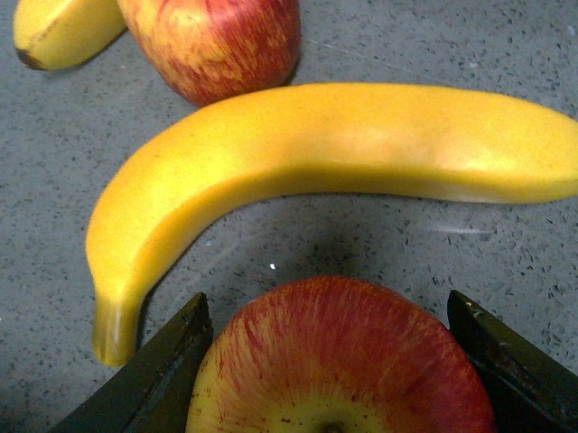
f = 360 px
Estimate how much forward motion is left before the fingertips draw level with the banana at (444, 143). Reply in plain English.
It's 1.3 inches.

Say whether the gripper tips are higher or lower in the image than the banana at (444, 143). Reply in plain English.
In the image, the gripper tips appear lower than the banana at (444, 143).

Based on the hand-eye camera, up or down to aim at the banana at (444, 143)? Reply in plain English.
Up, toward the banana at (444, 143).

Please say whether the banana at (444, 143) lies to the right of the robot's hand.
yes

